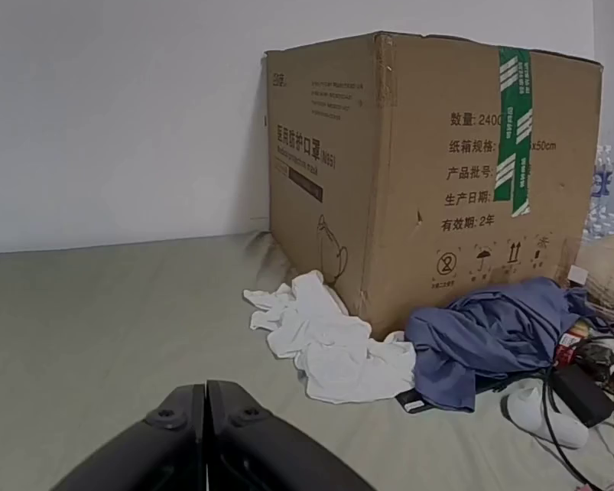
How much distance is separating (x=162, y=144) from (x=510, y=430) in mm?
995

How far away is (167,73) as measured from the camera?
1.01 meters

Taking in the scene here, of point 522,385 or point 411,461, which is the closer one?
point 411,461

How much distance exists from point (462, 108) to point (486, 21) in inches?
35.56

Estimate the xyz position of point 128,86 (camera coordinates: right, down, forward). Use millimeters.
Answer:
(-444, -403, 984)

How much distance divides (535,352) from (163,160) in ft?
3.14

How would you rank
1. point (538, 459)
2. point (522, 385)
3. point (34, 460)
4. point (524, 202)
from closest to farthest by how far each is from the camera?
point (34, 460), point (538, 459), point (522, 385), point (524, 202)

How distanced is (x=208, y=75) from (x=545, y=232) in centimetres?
87.2

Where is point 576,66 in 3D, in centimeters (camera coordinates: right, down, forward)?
(52.3, -30.8, 68.3)

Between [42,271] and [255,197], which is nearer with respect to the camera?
[42,271]

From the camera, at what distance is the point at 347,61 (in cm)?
65.1

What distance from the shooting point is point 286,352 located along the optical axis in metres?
0.69

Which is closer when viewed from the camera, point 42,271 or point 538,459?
point 538,459

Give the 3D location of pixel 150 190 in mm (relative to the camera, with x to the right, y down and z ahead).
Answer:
(-417, -146, 1101)

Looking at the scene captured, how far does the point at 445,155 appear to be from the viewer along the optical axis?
63.8 cm

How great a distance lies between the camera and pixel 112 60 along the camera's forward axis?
94.5 centimetres

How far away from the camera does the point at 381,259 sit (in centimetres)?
67.0

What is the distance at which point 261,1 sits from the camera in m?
1.02

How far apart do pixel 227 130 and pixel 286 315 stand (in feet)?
1.92

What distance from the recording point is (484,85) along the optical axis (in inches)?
24.43

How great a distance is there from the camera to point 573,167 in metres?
0.76

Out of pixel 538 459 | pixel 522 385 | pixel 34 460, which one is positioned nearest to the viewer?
pixel 34 460
